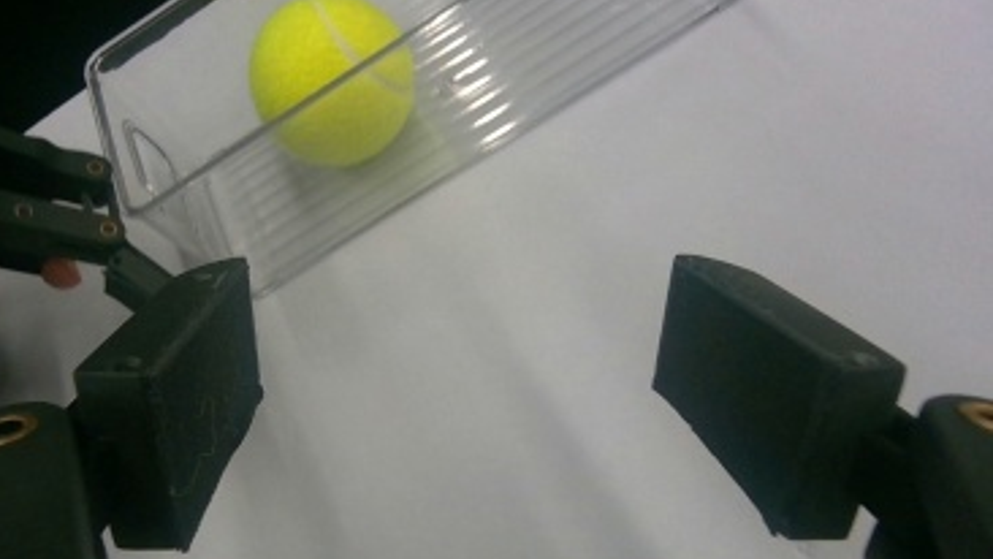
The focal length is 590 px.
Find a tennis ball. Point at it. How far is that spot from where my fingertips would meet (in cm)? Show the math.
Where the fingertips would meet: at (463, 351), depth ~ 11.2 cm
Tennis ball: at (324, 33), depth ~ 22.0 cm
Ahead = object depth - fingertip depth = 22.0 - 11.2 = 10.8 cm
Right of the fingertips ~ -4.3 cm
Down from the fingertips ~ -11.1 cm
Distance = sqrt(ahead**2 + right**2 + down**2) = sqrt(10.8**2 + (-4.3)**2 + (-11.1)**2) = 16.1 cm
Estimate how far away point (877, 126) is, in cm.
20.3
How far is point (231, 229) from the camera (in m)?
0.279
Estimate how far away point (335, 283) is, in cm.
25.1
